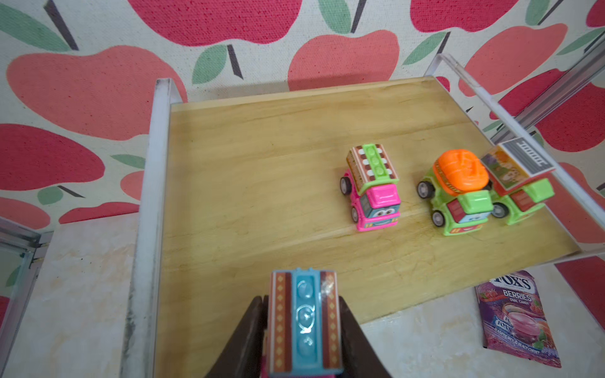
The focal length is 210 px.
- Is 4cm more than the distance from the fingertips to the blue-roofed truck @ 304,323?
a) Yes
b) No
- a)
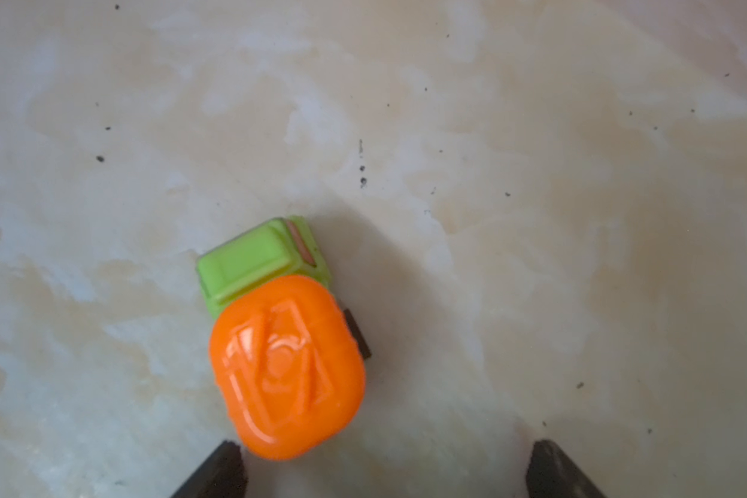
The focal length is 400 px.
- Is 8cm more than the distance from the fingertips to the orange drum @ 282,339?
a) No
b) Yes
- b)
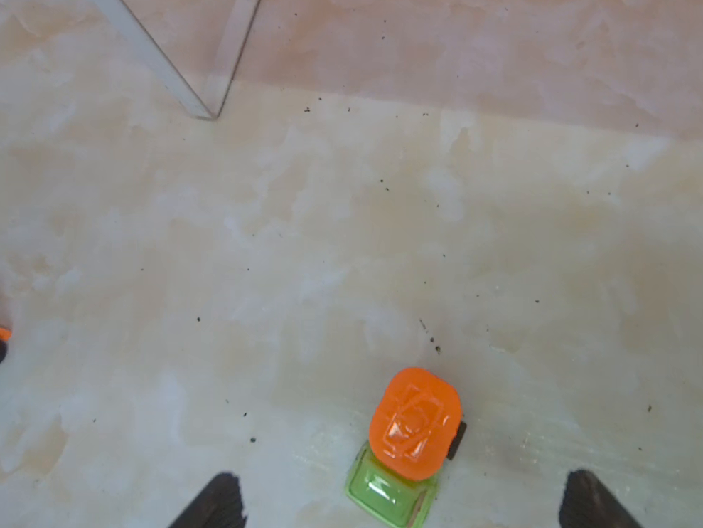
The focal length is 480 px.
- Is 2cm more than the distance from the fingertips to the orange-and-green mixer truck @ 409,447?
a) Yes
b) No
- b)
